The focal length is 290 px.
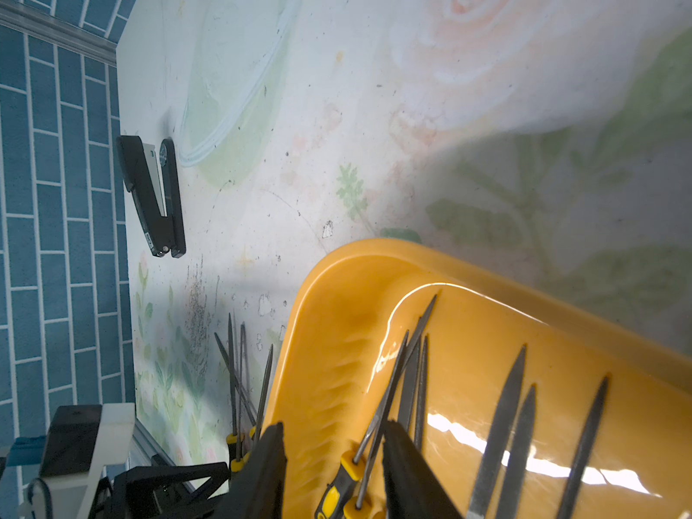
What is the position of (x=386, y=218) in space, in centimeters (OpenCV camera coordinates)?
(2.3, -2.3, 18.0)

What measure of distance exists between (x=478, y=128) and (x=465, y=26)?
4.8 cm

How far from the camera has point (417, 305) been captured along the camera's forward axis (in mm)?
161

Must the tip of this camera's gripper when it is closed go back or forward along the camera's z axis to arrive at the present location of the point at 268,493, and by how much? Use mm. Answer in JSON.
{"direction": "back", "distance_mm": 25}

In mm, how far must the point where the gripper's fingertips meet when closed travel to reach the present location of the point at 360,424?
100

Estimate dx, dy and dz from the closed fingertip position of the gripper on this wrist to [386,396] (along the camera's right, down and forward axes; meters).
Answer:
(0.030, 0.021, 0.076)

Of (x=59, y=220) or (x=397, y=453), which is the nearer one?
(x=397, y=453)

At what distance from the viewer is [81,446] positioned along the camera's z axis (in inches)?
6.96

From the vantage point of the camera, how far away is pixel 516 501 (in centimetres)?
13.4

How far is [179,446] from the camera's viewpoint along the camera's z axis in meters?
0.405

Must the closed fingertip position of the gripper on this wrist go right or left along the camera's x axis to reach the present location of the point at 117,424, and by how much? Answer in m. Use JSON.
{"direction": "left", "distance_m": 0.149}

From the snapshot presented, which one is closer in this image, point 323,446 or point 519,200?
point 519,200

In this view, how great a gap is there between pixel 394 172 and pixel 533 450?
143mm

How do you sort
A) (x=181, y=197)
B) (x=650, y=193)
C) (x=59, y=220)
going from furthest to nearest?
(x=59, y=220)
(x=181, y=197)
(x=650, y=193)

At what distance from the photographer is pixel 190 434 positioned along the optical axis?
1.240 feet

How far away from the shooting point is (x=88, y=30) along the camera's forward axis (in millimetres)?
560

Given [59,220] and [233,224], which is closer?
[233,224]

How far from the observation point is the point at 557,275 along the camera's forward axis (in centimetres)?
12.9

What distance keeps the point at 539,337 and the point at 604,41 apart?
0.109m

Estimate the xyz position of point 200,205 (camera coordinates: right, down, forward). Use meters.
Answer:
(-0.176, -0.060, 0.339)

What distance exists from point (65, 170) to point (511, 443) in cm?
78.7

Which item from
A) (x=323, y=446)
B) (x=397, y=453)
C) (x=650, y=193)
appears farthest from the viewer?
(x=323, y=446)

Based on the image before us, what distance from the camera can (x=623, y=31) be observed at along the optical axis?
0.117m

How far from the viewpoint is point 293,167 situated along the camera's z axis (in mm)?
232

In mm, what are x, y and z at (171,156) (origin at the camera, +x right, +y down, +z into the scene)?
(-238, -130, 381)

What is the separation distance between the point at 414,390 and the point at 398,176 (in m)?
0.113

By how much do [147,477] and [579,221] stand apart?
285 mm
